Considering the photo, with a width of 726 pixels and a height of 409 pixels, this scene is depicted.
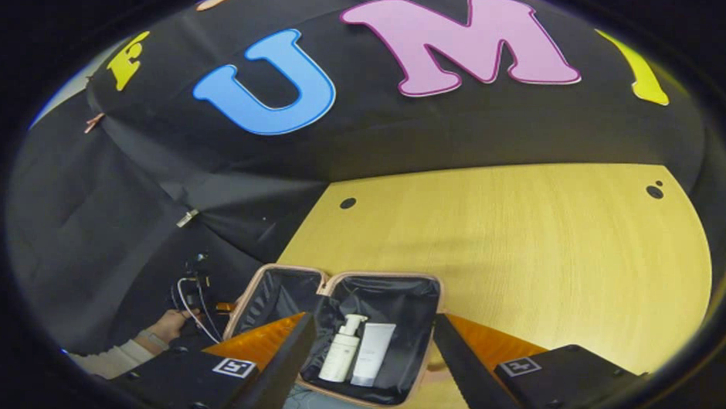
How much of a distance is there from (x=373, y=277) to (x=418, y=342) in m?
0.164

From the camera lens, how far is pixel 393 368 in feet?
0.928

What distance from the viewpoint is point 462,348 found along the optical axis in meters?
0.087

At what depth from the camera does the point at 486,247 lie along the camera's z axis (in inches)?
16.92

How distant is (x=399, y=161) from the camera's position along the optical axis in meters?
0.645

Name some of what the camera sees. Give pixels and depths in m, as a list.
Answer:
- white tube [374,354]: 0.312 m
- white pump bottle [343,349]: 0.319 m
- wooden table [528,252]: 0.374 m
- pink suitcase [335,277]: 0.444 m

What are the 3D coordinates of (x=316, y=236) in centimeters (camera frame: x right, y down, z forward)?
(-13.5, 10.2, 66.5)

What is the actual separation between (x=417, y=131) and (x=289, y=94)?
0.315 metres

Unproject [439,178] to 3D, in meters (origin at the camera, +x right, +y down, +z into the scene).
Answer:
(0.216, -0.088, 0.645)

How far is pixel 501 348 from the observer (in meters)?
0.077

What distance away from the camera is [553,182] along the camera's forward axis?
1.517 ft

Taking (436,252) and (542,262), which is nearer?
(542,262)

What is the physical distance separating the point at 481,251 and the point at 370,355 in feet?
1.036

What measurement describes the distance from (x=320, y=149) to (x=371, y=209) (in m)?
0.242

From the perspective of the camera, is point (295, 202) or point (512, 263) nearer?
point (512, 263)

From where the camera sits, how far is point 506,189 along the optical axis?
0.517 m

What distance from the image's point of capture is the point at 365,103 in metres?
0.476

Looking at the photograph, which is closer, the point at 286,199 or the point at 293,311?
the point at 293,311
